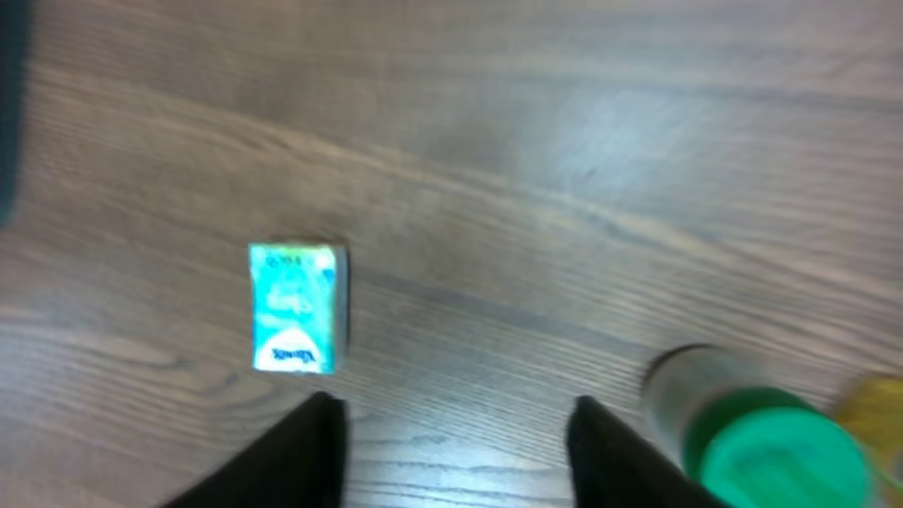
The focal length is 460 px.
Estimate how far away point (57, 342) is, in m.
0.308
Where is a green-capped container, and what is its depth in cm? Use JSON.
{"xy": [751, 442], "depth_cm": 18.8}
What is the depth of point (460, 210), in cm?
27.2
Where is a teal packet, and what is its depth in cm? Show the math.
Pixel: (299, 273)
Edge pixels: (299, 244), (299, 371)
Size in pixels = 371 - 244 = 127 px
Real size ≈ 7.1 cm
Depth = focal length · real size / size in pixels = 460 · 7.1 / 127 = 25.7 cm
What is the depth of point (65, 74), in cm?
28.5
